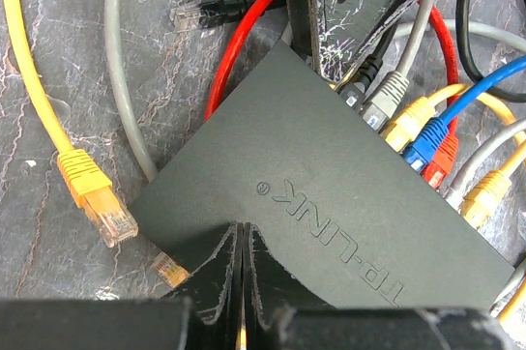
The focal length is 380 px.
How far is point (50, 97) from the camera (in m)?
0.169
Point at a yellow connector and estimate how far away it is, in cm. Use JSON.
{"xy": [90, 186], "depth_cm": 14.1}
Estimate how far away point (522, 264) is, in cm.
23.8
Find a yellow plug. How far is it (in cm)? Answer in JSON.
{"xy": [481, 202], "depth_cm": 19.4}
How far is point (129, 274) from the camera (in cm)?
17.8
